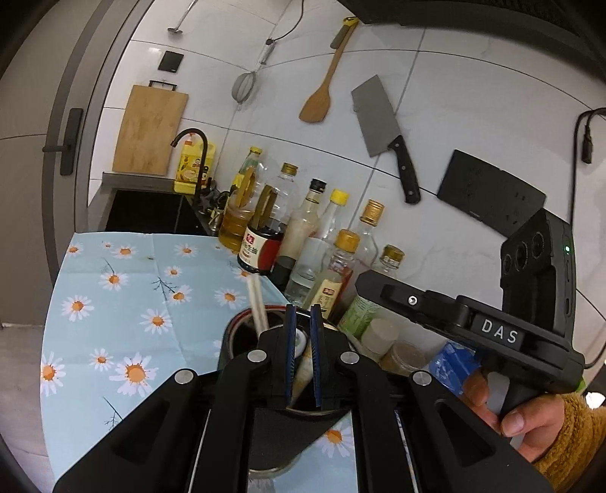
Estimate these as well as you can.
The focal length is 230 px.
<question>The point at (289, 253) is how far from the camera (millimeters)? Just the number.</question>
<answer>491</answer>
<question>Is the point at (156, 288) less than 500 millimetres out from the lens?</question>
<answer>yes</answer>
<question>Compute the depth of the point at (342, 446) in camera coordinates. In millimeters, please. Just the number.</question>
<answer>221</answer>
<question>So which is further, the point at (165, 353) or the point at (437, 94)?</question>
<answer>point at (437, 94)</answer>
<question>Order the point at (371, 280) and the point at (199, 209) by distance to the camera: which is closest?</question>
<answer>point at (371, 280)</answer>
